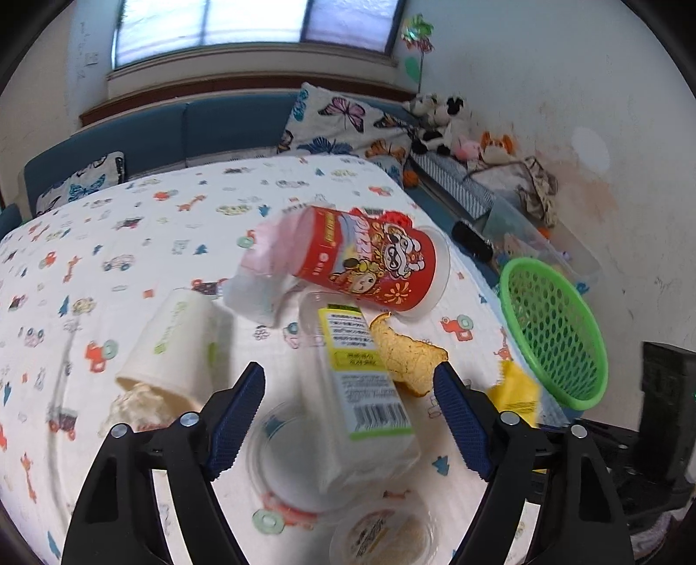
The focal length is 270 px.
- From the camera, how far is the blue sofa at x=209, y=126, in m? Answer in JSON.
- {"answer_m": 0.870}
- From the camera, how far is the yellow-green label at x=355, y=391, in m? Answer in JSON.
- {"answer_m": 0.128}
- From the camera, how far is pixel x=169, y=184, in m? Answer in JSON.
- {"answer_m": 0.365}
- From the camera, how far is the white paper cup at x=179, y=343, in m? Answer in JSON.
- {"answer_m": 0.147}
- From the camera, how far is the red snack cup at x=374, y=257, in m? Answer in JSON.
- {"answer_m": 0.191}
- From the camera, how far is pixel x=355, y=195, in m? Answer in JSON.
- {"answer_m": 0.419}
